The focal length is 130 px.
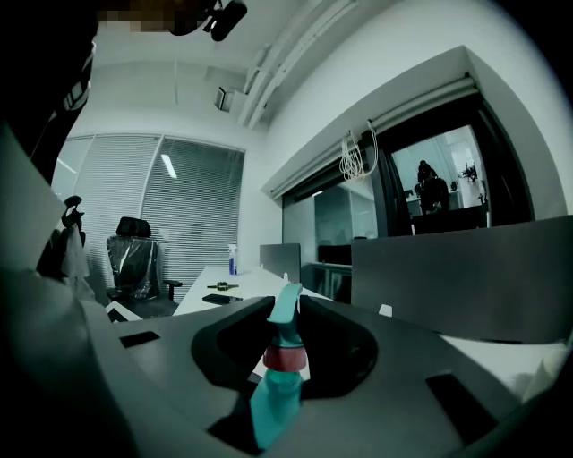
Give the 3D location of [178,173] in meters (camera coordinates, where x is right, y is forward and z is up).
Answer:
(-1.283, 1.282, 0.674)

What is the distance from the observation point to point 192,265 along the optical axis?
131.2 cm

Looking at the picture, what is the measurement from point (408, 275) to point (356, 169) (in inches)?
27.63

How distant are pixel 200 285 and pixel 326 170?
1383 mm

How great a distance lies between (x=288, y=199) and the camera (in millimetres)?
1929

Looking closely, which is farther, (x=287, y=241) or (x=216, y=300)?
(x=287, y=241)

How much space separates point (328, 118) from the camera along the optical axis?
73.2 centimetres

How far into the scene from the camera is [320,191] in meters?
1.57

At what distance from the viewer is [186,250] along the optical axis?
4.259 ft

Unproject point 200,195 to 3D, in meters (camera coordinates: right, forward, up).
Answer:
(-1.025, 1.410, 0.418)

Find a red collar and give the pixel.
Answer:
(285, 356)

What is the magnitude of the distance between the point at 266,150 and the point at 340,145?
4.122 feet

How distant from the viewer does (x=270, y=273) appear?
1118 mm

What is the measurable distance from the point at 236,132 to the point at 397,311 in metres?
2.39

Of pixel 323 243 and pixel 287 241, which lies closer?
pixel 323 243

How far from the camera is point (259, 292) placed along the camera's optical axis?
0.64 meters

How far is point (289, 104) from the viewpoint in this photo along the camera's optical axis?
4.170 ft
